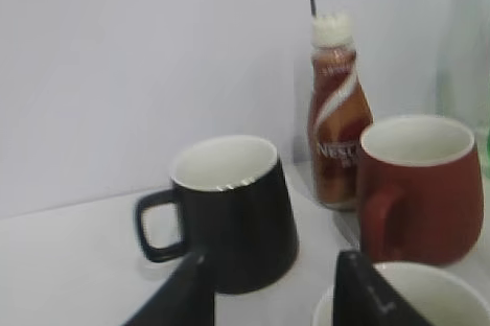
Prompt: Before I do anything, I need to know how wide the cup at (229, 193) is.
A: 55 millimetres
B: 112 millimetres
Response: B

